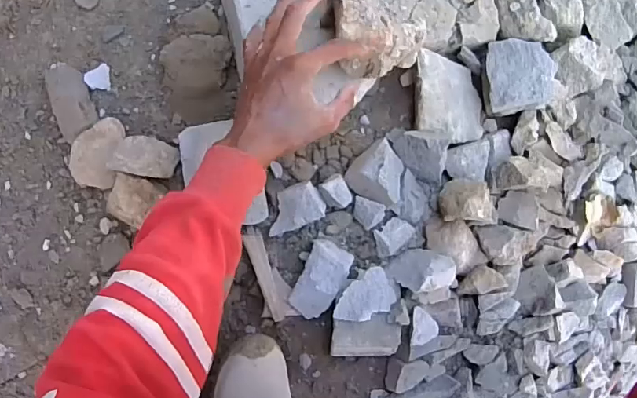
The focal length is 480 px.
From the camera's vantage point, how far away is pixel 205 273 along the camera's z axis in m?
0.392

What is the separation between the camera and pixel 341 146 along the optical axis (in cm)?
68.3

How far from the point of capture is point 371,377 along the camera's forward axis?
25.06 inches

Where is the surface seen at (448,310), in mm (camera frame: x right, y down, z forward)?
(178, 153, 633)

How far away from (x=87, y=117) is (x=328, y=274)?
388mm

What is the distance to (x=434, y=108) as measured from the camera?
2.147ft

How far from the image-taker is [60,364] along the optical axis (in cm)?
30.0

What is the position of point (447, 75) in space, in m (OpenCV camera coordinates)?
(0.186, -0.179, 0.665)

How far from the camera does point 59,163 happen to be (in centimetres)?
62.9

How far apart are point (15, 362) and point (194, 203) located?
475 millimetres

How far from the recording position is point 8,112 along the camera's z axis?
2.021 ft

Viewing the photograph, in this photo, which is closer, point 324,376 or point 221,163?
point 221,163

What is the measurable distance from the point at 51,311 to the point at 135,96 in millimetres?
335

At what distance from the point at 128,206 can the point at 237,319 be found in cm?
21.6

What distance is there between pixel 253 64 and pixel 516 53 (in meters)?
0.398

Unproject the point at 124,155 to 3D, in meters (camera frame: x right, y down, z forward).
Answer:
(-0.247, -0.057, 0.579)

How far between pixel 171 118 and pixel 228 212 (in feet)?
0.969

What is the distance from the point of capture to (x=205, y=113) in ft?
2.130

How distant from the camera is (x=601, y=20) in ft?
2.276
